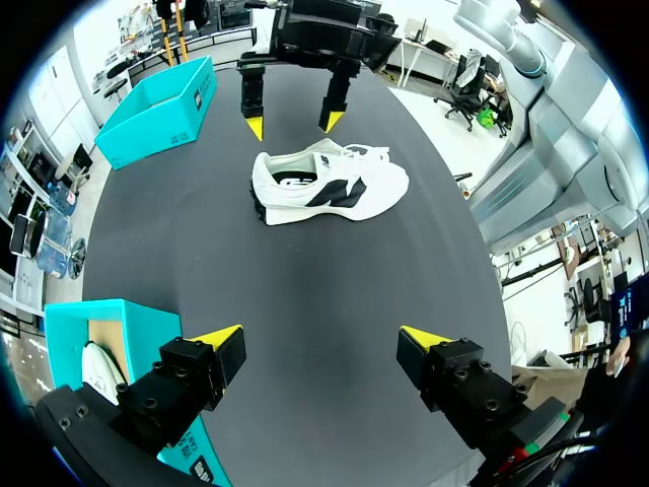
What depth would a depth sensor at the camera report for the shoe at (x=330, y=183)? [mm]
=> 307 millimeters
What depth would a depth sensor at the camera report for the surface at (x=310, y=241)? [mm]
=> 361 millimeters
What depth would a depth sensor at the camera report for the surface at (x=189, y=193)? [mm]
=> 368 millimeters
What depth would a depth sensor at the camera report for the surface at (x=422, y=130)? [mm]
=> 549 millimeters
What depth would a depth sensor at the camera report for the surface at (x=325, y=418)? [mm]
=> 255 millimeters
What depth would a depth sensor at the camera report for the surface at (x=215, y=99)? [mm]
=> 507 millimeters
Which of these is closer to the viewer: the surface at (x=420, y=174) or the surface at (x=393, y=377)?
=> the surface at (x=393, y=377)
